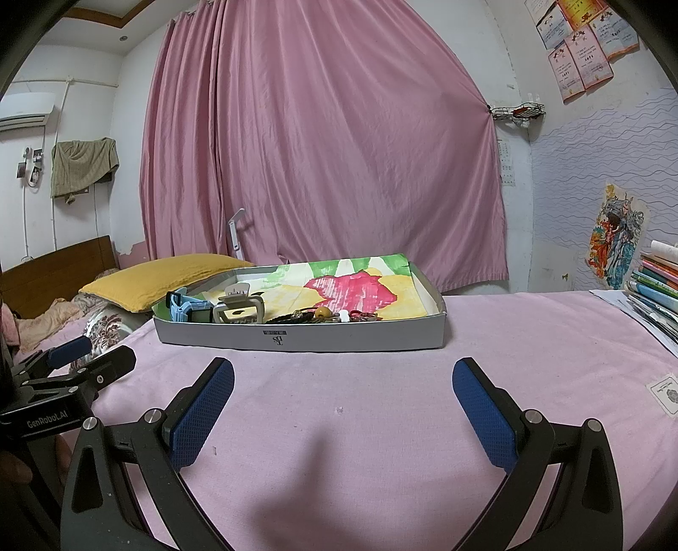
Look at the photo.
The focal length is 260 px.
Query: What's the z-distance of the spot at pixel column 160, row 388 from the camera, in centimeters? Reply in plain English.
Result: The spot at pixel column 160, row 388 is at a depth of 18.9 centimeters.
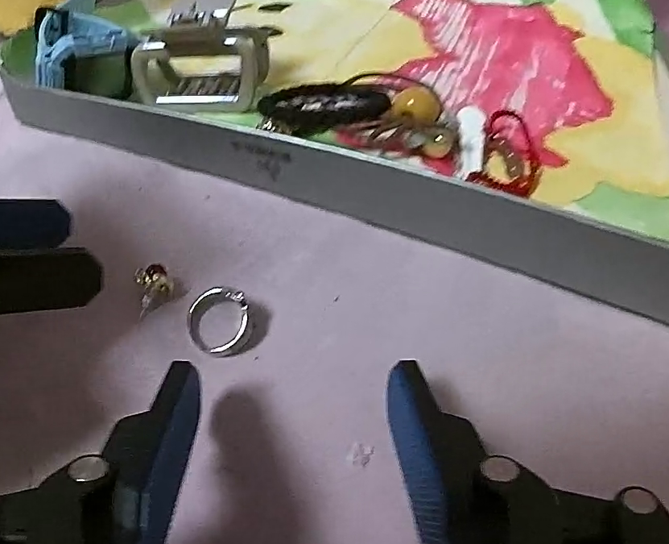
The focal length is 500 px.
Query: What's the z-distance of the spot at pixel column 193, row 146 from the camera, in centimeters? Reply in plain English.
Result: The spot at pixel column 193, row 146 is at a depth of 17.9 centimeters.
